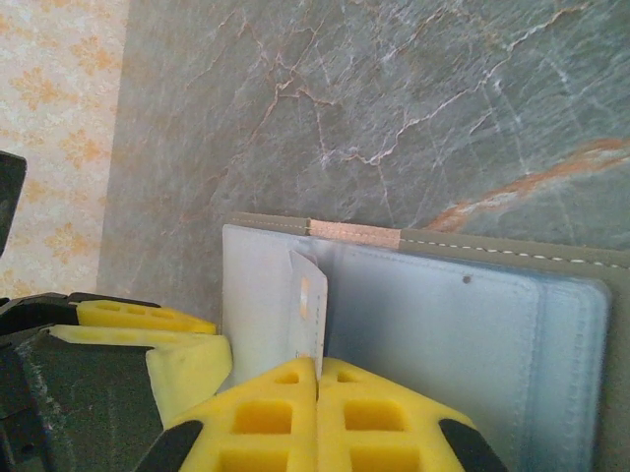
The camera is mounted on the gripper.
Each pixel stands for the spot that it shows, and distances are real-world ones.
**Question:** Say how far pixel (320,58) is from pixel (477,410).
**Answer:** 12.8 cm

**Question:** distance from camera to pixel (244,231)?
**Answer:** 15.7 cm

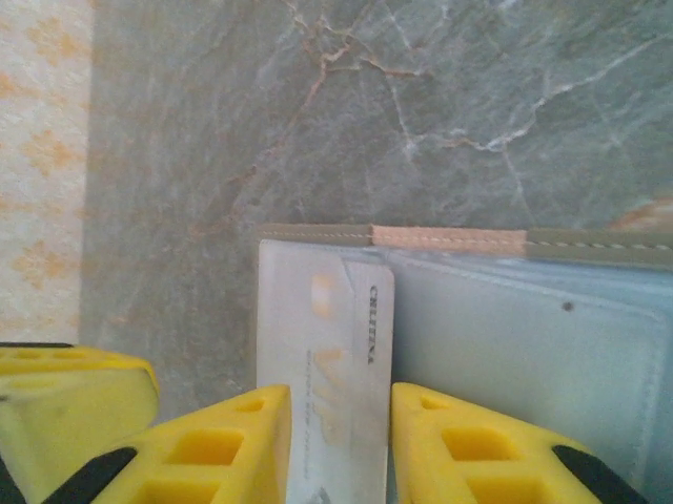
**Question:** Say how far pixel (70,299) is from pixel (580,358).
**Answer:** 61.0 cm

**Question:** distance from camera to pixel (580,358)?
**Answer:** 7.5 cm

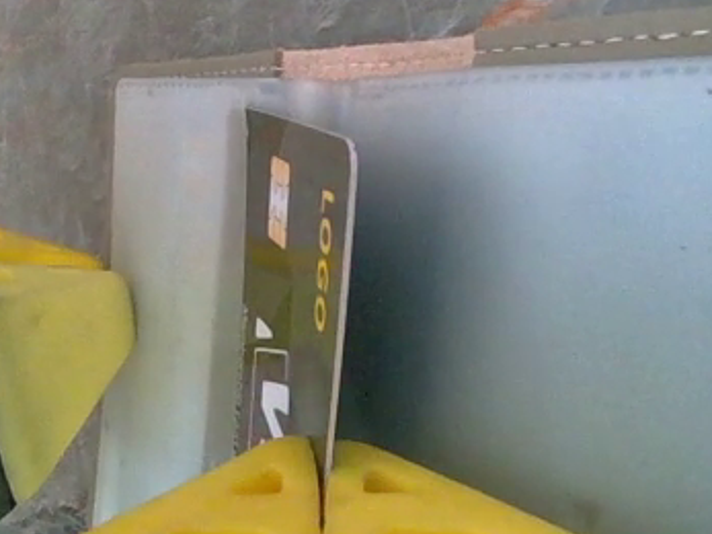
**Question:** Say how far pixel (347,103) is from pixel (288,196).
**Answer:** 2.4 cm

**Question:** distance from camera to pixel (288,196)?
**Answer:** 10.1 cm

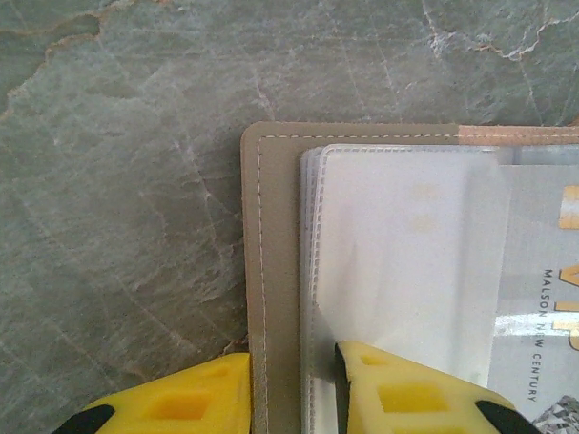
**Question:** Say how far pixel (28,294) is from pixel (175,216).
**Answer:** 3.7 cm

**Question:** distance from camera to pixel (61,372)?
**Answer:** 8.7 cm

